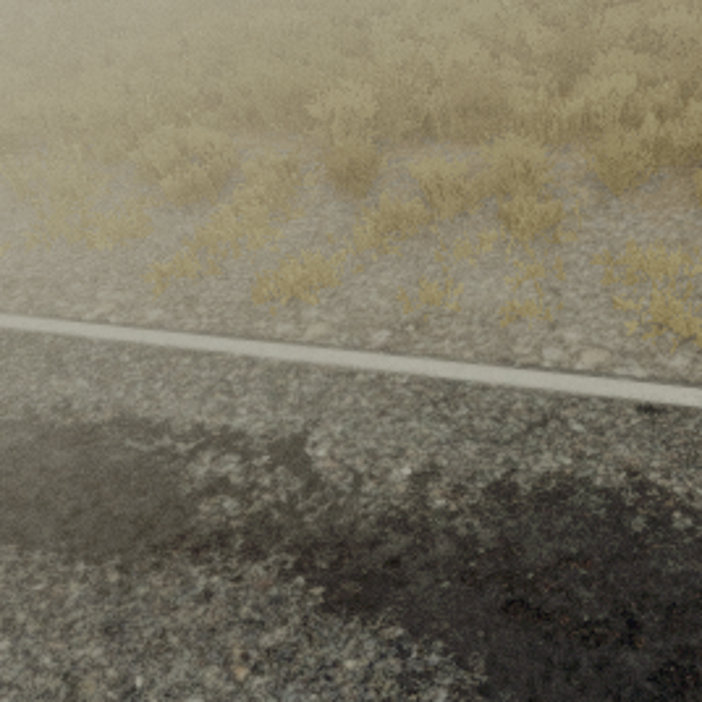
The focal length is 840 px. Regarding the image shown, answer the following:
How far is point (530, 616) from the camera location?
346 centimetres

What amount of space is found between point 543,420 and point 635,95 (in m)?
4.27

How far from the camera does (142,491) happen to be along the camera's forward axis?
481 centimetres

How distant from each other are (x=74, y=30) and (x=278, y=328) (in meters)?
9.26

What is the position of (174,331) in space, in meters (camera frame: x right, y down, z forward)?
(-1.24, -0.12, 6.29)

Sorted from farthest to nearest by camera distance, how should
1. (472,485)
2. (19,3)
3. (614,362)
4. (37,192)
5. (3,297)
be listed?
(19,3)
(37,192)
(3,297)
(614,362)
(472,485)

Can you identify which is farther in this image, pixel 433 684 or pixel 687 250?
pixel 687 250

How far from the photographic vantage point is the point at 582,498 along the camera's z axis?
155 inches

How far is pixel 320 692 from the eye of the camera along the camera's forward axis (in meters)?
3.43

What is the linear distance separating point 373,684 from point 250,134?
7401 mm

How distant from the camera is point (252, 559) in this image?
4159 millimetres

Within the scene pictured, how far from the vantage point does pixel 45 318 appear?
273 inches

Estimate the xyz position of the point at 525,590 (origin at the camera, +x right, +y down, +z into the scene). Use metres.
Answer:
(0.78, 1.07, 3.58)

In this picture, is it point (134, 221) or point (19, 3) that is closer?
point (134, 221)

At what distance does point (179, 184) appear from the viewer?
826cm

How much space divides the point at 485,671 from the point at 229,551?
1520 mm

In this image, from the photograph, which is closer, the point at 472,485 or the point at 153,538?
the point at 472,485

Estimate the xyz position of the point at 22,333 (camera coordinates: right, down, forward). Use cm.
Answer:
(-246, -10, 675)

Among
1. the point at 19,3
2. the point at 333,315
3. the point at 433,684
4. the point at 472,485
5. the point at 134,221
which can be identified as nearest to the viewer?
the point at 433,684

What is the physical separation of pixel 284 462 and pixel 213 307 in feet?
7.43

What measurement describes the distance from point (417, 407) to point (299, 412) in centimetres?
73

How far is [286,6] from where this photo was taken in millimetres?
12542

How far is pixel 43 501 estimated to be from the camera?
4946 millimetres
